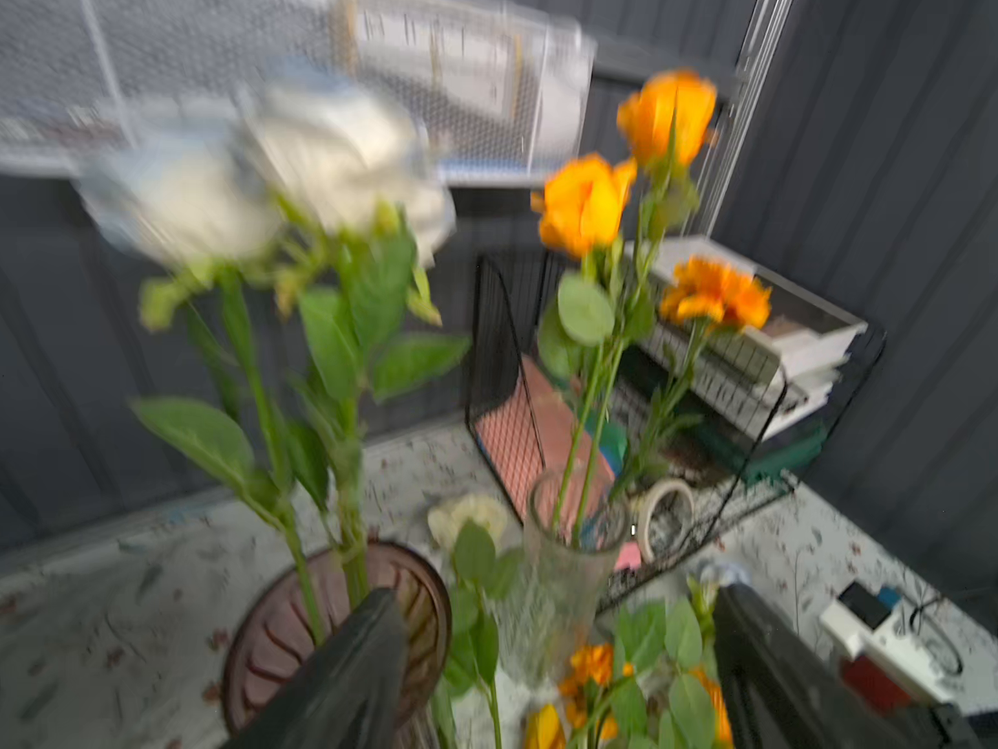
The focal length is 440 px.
pointing at the white rose near <173, 203>: required horizontal and vertical move
(Unit: centimetres) Roughly is fine. Positive means right and down.
=> [-15, -6]
pointing at the orange tulip near <681, 92>: required horizontal and vertical move
(Unit: centimetres) Roughly is fine. Count right and down as positive.
=> [9, -11]
pointing at the stem near <315, 623>: required horizontal and vertical move
(Unit: centimetres) Roughly is fine. Count right and down as positive.
=> [-12, 12]
From the fingertips, how far forward (along the gripper axis) is the stem near <315, 623>, in centimetres? Roughly is fine.
=> 8
Please estimate the fingertips' distance from the orange rose near <711, 292>. (Unit: centimetres) Roughly is fine.
=> 24
What forward distance along the gripper's axis separates the fingertips from the orange tulip near <681, 92>, in centimetres? Roughly is fine.
=> 30
how far ahead along the gripper direction is the white rose near <173, 203>
(Unit: centimetres) Roughly is fine.
=> 11
